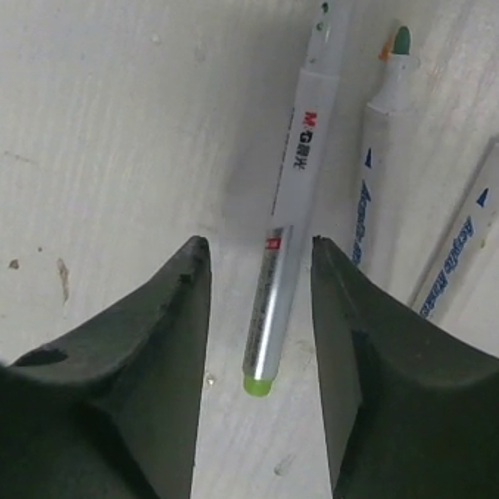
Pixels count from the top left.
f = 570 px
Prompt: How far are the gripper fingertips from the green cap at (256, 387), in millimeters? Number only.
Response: 53

